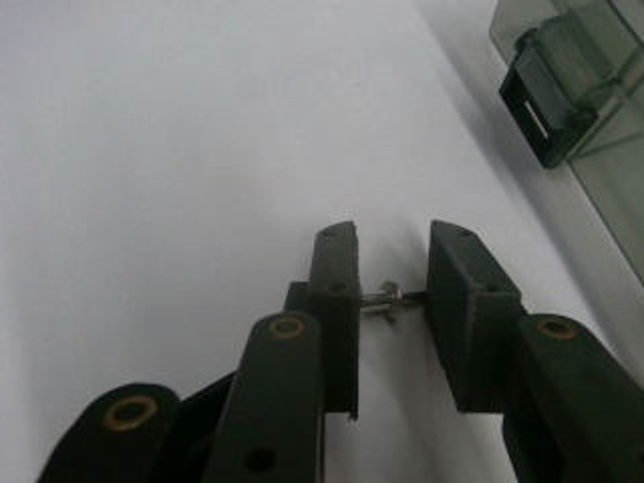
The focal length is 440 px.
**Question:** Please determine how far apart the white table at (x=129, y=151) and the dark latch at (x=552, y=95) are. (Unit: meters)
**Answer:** 0.11 m

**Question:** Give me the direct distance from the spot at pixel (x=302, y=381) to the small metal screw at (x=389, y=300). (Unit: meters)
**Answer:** 0.04 m

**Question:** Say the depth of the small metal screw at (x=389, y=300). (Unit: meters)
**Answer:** 0.10 m

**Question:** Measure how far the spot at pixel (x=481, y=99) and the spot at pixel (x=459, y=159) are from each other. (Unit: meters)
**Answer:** 0.02 m

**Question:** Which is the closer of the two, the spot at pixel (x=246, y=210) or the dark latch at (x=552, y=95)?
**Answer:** The dark latch at (x=552, y=95)

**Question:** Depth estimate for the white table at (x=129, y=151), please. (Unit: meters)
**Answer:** 0.13 m

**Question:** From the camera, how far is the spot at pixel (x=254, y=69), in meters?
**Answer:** 0.14 m

